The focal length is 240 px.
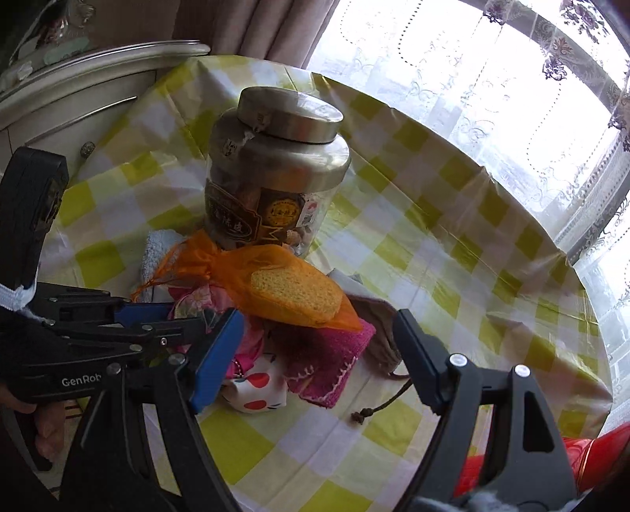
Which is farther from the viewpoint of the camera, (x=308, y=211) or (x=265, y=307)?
(x=308, y=211)

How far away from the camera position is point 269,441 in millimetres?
145

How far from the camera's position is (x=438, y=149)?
39.7 cm

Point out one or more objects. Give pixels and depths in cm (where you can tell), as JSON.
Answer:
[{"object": "checked tablecloth", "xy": [453, 256], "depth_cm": 38.6}, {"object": "orange mesh bag", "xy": [291, 292]}, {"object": "magenta cloth", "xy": [327, 355], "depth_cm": 15.3}, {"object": "grey drawstring pouch", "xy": [378, 335]}, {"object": "dresser", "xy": [99, 79]}, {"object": "metal-lidded jar", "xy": [276, 166], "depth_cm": 16.5}]

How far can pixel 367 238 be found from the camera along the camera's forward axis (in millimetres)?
365

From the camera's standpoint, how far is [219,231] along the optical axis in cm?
21.6

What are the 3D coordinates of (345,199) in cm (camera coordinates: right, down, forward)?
(4.5, -7.6, 40.0)

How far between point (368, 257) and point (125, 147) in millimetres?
383

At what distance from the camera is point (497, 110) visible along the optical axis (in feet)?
1.102

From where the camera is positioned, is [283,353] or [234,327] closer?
[234,327]

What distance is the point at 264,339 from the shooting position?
0.552ft

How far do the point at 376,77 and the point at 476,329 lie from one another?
52.7 centimetres

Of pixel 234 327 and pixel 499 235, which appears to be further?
pixel 499 235

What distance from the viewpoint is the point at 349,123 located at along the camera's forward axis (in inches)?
17.30

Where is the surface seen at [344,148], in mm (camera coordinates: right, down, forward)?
(23, -87, 206)

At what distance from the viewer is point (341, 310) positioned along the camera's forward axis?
0.172 meters

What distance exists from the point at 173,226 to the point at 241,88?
23.0 centimetres

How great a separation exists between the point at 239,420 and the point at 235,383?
0.050 meters
